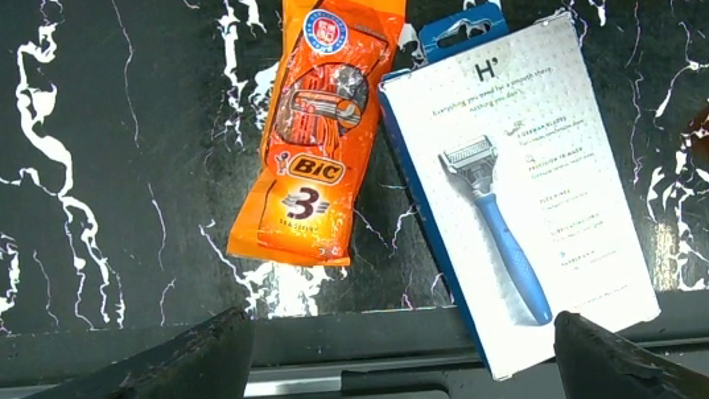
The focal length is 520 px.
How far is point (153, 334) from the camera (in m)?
0.333
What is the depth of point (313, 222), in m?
0.302
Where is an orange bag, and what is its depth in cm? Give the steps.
Position in the image: (342, 8)
Opposite edges: (273, 96), (377, 118)
Apparent size = sqrt((377 - 273)^2 + (118 - 96)^2) = 106 px
Physical size ≈ 6.3 cm
Distance = focal length * physical size / apparent size = 520 * 6.3 / 106 = 30.9 cm
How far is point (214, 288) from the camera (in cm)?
33.0
